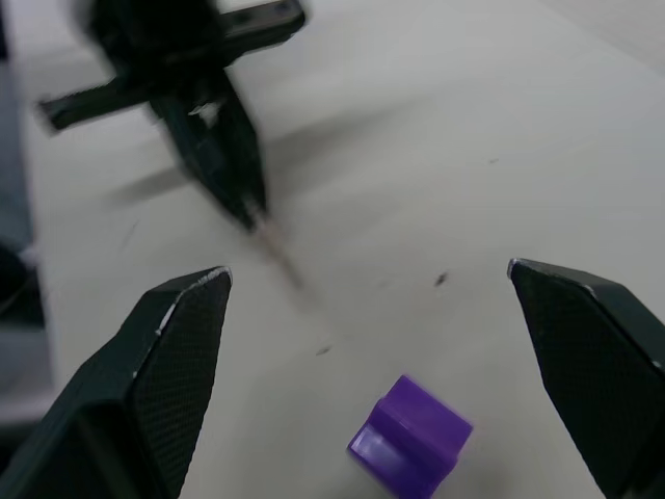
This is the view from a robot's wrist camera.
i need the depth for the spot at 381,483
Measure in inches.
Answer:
The spot at 381,483 sits about 5 inches away.
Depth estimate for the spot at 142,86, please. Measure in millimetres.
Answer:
It's roughly 165 millimetres from the lens.
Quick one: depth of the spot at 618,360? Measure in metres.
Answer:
The spot at 618,360 sits about 0.06 metres away.
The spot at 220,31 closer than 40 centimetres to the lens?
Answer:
yes
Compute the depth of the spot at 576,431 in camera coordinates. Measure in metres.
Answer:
Close to 0.08 metres.
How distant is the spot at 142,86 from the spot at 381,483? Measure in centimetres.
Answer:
Looks like 17 centimetres.
